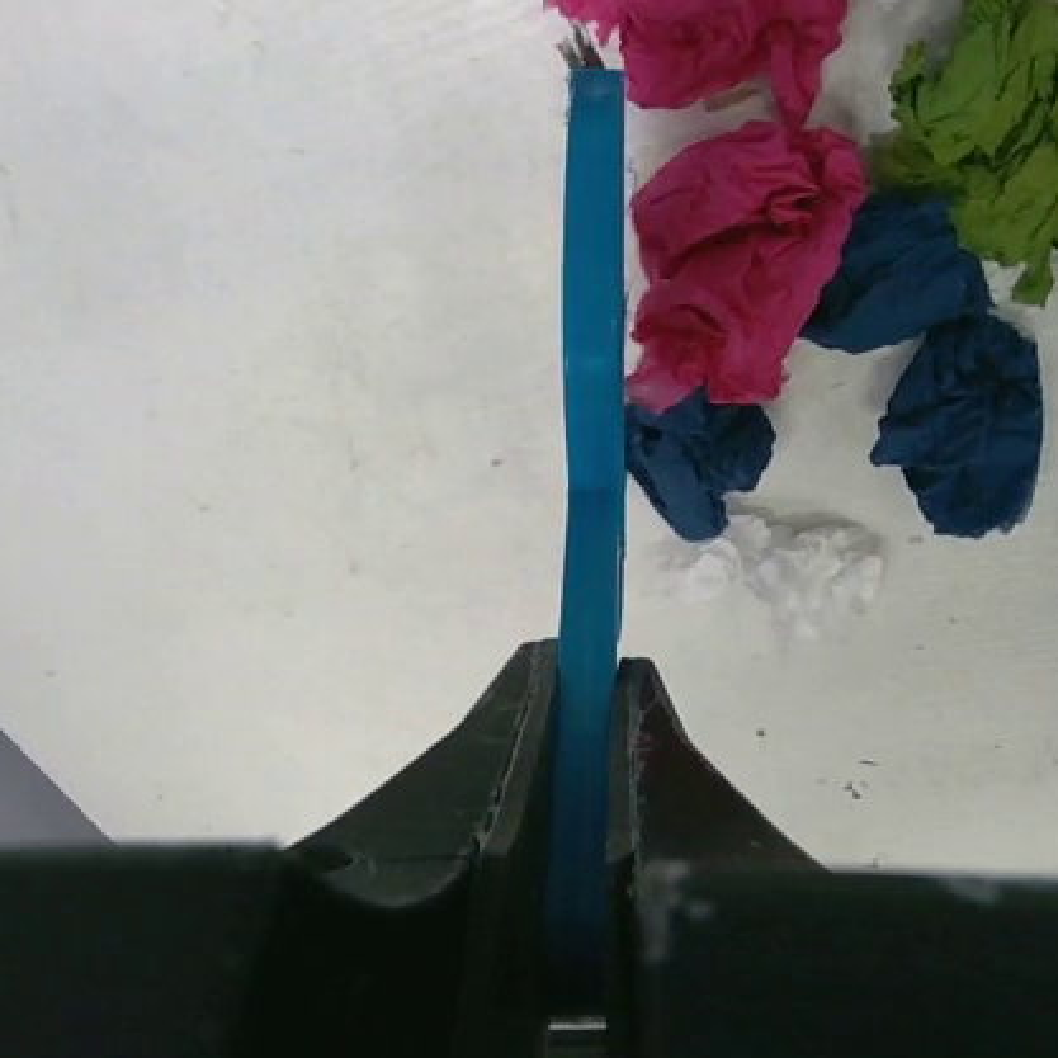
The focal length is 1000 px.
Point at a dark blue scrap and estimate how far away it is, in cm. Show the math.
Position in the image: (965, 419)
Edges: (941, 531), (984, 314)
Apparent span = sqrt((984 - 941)^2 + (531 - 314)^2) = 221 px
Physical span: about 5.5 cm
Distance = focal length * physical span / apparent span = 1000 * 5.5 / 221 = 24.9 cm
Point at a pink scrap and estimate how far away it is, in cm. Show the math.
Position in the image: (744, 216)
Edges: (746, 400), (750, 124)
Apparent span = sqrt((750 - 746)^2 + (400 - 124)^2) = 276 px
Physical span: about 6.0 cm
Distance = focal length * physical span / apparent span = 1000 * 6.0 / 276 = 21.7 cm
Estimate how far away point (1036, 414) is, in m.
0.244
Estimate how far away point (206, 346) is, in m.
0.297
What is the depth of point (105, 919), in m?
0.034
